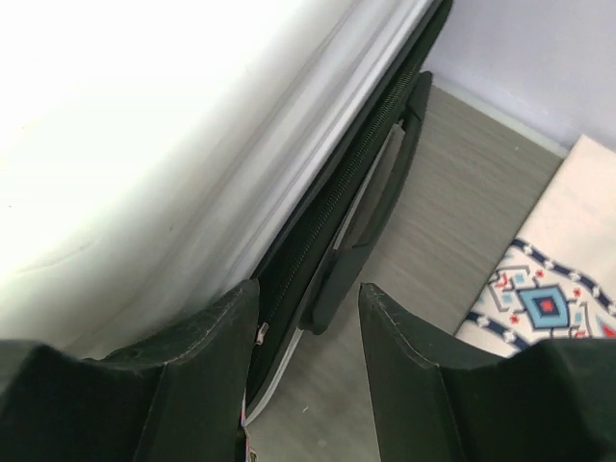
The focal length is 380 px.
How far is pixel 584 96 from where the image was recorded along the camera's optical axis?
344 mm

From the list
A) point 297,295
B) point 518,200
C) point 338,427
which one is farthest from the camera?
point 518,200

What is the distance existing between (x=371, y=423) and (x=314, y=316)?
0.366 feet

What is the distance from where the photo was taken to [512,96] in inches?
15.14

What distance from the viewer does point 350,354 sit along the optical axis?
25.6 centimetres

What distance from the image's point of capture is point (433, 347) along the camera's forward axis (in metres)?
0.082

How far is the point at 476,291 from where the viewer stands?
0.898 ft

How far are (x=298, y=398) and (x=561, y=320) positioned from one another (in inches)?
7.45

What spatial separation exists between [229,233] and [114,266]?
1.53 inches

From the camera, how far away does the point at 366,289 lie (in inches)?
5.42

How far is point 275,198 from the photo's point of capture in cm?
13.8

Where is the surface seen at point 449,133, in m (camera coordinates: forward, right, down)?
(0.350, 0.130, -0.091)

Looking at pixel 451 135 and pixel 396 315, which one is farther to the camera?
pixel 451 135

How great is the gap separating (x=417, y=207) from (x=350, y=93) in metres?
0.174

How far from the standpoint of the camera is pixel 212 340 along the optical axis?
0.089 meters

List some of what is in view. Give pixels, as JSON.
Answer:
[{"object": "white shell", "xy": [145, 144]}, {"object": "dark side handle", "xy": [372, 212]}]

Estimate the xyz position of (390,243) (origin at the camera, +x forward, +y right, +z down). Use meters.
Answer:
(0.294, 0.063, 0.010)

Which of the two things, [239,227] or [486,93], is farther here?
[486,93]
